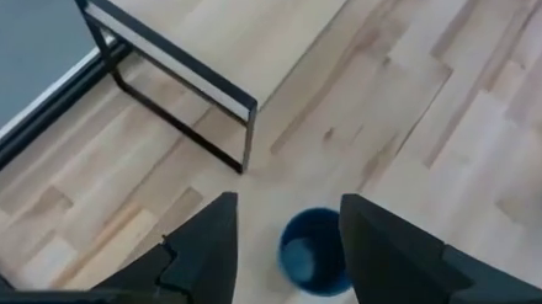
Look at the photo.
Q1. Need the closer of pixel <283, 73> and pixel <446, 169> to the camera.
A1. pixel <283, 73>

Q2. Along the viewing direction, how far away is pixel <456, 52>? (Unit: mm) Leave out the unit.
A2. 585

Q3. how far apart the navy cup near <313, 250> and pixel <3, 184>
(Unit: mm) Leave out the unit.
A3. 366

Q4. How far away does pixel <3, 184> sit from the point where this was shot? (Unit: mm) Leave out the unit.
A4. 447

Q5. What is the distance between the camera and the navy cup near <313, 250>? (Unit: mm) Leave out the unit.
A5. 457

Q6. By what amount is pixel <435, 11> deeper than pixel <152, 115>? (Unit: mm) Leave out the unit.
A6. 108

Q7. Let me know the depth of pixel <1, 73>. (Unit: mm) Leave out the unit.
A7. 1369

